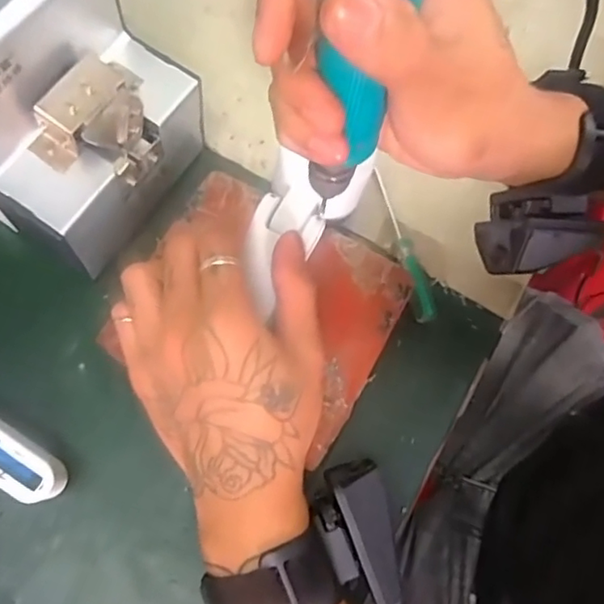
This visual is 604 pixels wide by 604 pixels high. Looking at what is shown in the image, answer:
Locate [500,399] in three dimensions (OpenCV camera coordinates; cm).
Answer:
(17.2, 8.6, 53.3)

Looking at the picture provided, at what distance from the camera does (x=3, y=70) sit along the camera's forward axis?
27.1 centimetres

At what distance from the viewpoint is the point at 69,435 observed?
0.346m

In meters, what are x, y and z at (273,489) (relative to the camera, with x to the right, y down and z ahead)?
(-0.014, 0.088, 0.279)

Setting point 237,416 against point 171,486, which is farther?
point 171,486

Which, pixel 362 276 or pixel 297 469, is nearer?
pixel 297 469

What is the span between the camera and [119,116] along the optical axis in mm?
311

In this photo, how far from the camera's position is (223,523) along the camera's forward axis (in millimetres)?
282

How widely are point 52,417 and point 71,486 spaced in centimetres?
4.2

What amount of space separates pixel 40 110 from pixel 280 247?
143 mm

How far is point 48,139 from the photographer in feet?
1.012

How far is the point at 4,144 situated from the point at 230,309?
0.161m

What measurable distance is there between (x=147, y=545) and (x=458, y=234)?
275 millimetres

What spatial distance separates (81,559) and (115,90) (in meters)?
0.257

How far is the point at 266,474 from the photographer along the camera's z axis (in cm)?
27.9

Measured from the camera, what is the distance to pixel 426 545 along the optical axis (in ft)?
1.685

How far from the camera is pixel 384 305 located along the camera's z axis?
13.72 inches

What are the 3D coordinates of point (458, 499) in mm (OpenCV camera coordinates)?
(126, 162, 499)

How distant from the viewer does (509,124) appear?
0.237m

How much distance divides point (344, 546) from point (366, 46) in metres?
0.230
